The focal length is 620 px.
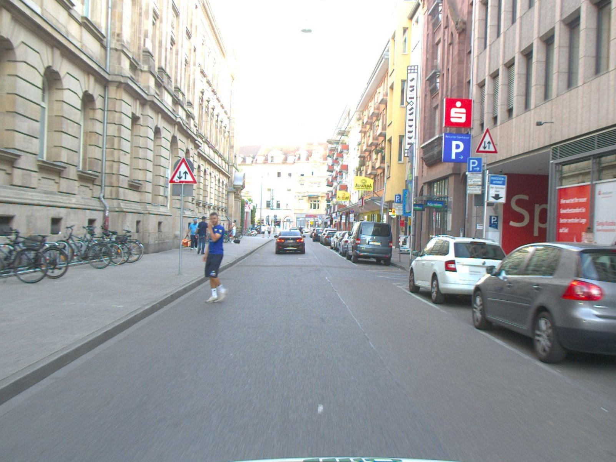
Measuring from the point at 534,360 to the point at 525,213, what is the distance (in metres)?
20.7

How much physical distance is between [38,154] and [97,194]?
557cm

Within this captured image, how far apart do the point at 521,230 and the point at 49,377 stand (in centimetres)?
2402

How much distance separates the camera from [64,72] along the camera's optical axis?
1987 cm

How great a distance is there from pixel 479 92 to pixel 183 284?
1748 cm

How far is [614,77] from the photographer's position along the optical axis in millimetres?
15303

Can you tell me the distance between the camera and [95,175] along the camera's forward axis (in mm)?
22937

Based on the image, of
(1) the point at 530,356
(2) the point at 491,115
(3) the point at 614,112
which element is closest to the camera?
(1) the point at 530,356

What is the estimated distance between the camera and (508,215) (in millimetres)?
27038

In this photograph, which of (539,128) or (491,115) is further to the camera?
(491,115)

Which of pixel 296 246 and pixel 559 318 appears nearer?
pixel 559 318

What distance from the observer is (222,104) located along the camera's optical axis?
202 feet

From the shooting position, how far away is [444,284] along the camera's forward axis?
1354cm

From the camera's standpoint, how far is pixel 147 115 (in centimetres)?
2765

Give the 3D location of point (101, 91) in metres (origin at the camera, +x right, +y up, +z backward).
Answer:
(-7.83, 5.03, -23.65)

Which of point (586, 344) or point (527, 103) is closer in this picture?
point (586, 344)

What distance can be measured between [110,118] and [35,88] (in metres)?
6.47

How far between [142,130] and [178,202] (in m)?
8.32

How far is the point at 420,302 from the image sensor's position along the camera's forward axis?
13.5 m

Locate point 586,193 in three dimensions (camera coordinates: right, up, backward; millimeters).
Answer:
(7573, 982, -16786)

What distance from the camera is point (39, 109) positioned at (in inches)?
711

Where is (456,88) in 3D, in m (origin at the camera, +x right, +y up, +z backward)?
(7.11, 6.51, -29.57)

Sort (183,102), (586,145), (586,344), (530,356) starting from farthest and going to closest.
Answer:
(183,102)
(586,145)
(530,356)
(586,344)
